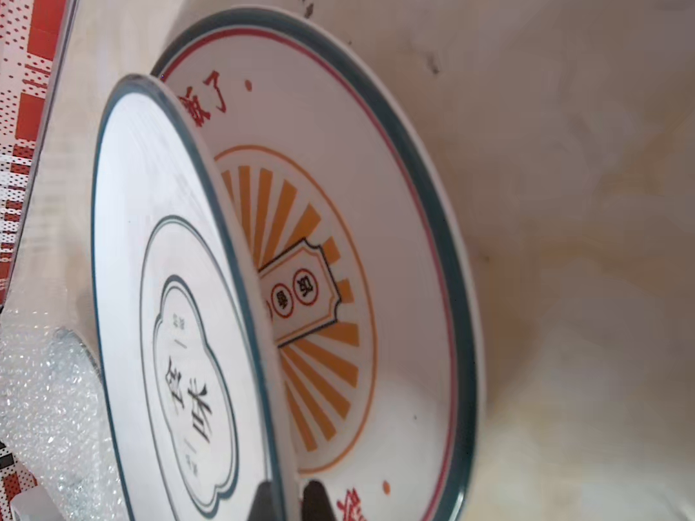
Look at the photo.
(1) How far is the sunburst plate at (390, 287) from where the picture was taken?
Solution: 0.110 m
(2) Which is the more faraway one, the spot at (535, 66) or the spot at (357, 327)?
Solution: the spot at (357, 327)
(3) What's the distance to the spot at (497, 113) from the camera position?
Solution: 0.102 m
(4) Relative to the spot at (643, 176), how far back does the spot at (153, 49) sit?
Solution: 0.104 m
